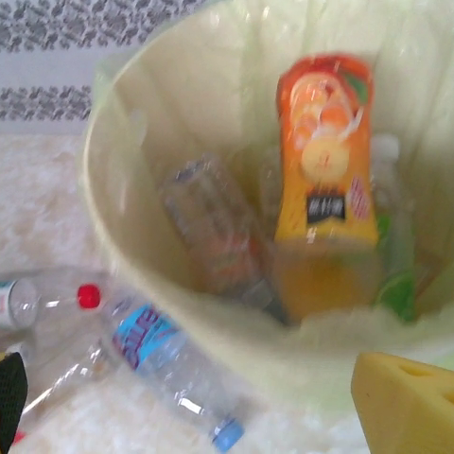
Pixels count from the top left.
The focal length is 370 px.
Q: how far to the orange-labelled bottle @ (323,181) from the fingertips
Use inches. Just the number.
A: 6.8
